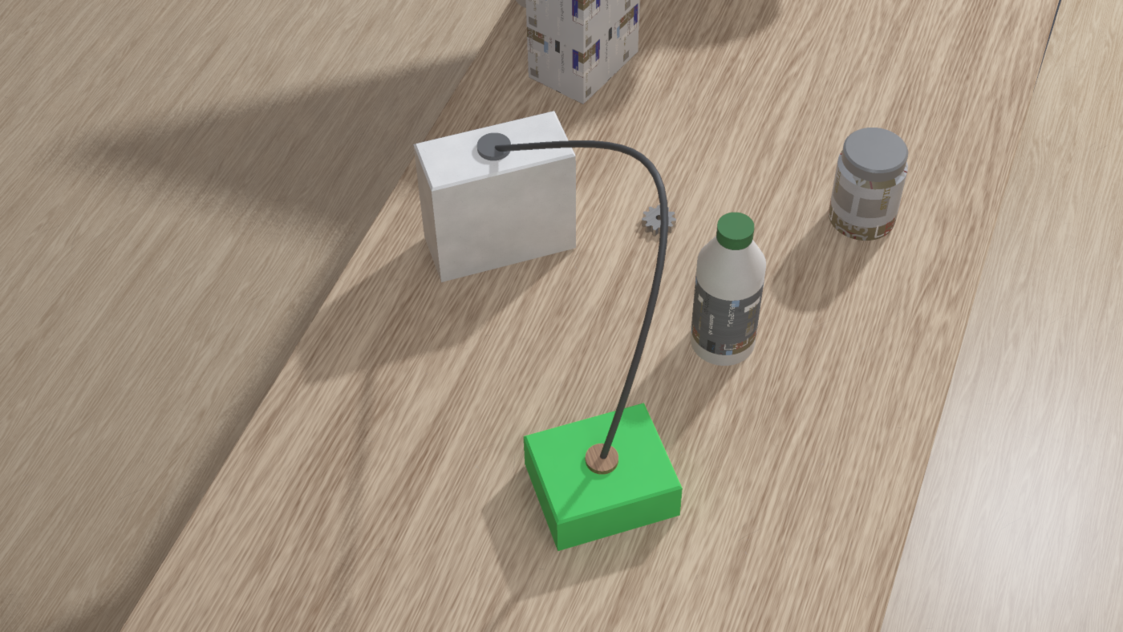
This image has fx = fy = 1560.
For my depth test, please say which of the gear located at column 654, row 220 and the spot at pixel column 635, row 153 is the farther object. The gear located at column 654, row 220.
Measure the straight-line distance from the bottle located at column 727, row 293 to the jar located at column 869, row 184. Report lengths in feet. 0.6 feet.
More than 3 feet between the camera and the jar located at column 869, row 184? Yes.
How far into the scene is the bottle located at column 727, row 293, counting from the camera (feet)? 4.2 feet.
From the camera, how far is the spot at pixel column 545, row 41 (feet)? 5.0 feet.
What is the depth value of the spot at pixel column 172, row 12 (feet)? 8.5 feet.
